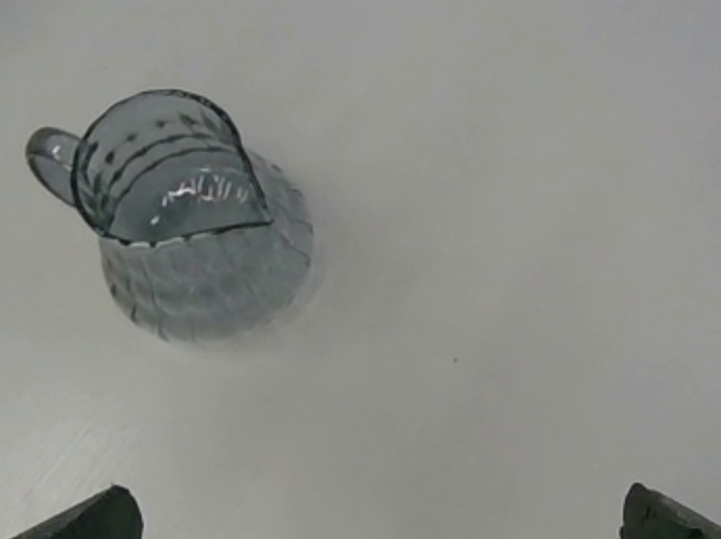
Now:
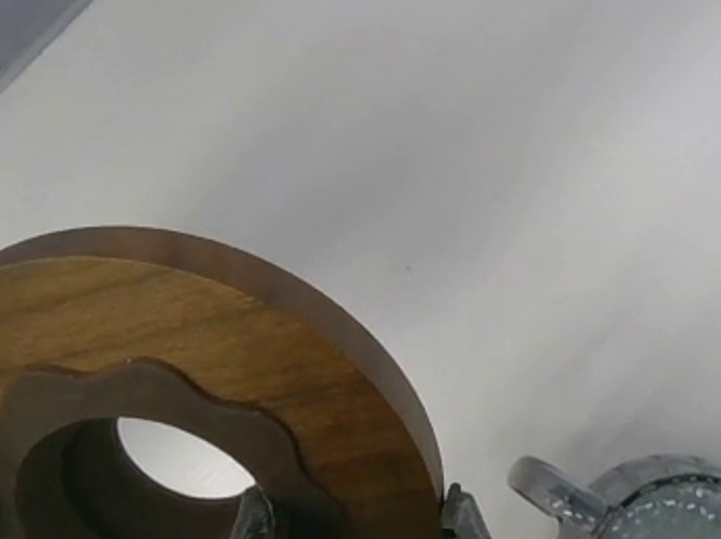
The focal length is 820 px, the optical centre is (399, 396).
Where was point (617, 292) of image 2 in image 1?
[147, 52]
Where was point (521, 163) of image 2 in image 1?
out of view
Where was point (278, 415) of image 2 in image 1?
moved
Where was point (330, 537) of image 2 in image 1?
moved
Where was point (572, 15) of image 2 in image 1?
out of view
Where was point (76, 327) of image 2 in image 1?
out of view
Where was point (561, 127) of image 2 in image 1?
out of view
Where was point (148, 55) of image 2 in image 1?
out of view
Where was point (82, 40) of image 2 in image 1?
out of view
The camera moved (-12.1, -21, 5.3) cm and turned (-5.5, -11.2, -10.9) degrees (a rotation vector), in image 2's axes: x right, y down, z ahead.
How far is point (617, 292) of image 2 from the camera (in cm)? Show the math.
Match in image 1: (147, 52)
Lens distortion: small
With the camera's turn undone = (147, 52) rotated by (5.5, 11.2, 10.9) degrees = (383, -59)
Disparity in y = -59 - 292 = -351 px
Pixels from centre = -59 - 396 = -455 px
Depth = (focal length × move down - pixels from centre × move ahead) / disparity = (820 × (-21) - (-455) × 5.3) / (-351) = (-17220 - (-2411.5)) / (-351) = -14808.5 / (-351) = 42.2 cm
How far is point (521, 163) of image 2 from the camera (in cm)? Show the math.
Match in image 1: out of view, so can't triangulate
Estimated depth ≈ 44.1 cm
